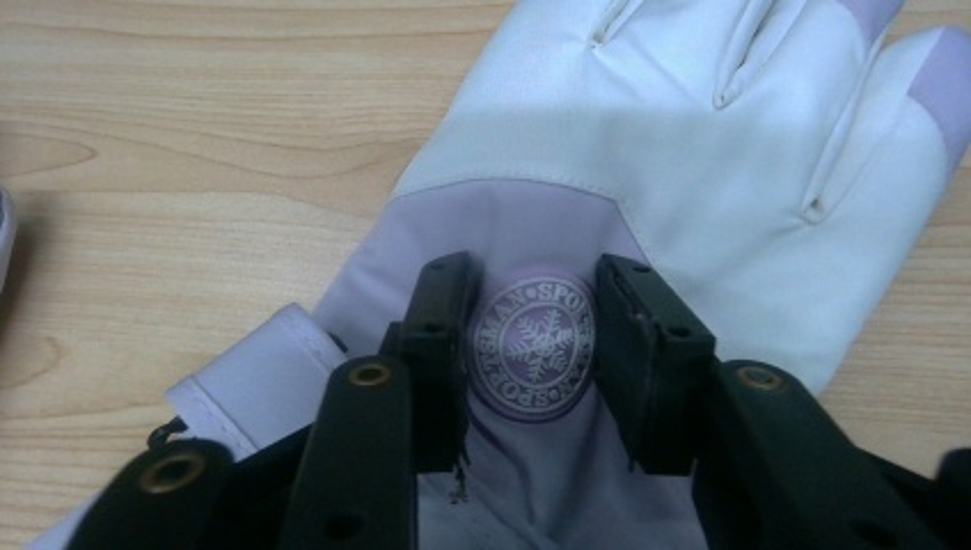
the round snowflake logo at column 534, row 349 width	2 centimeters
